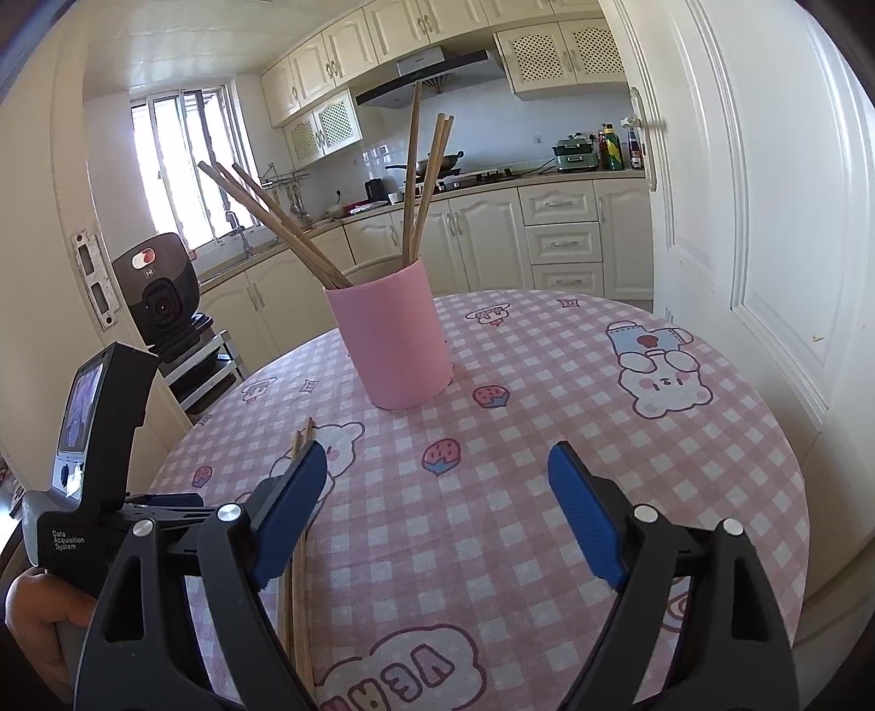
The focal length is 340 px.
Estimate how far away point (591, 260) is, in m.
1.607
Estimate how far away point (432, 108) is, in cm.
191.4
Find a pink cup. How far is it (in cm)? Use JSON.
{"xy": [387, 319], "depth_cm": 23.5}
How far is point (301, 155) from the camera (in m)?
2.226
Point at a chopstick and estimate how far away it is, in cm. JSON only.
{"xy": [408, 226], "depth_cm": 22.8}
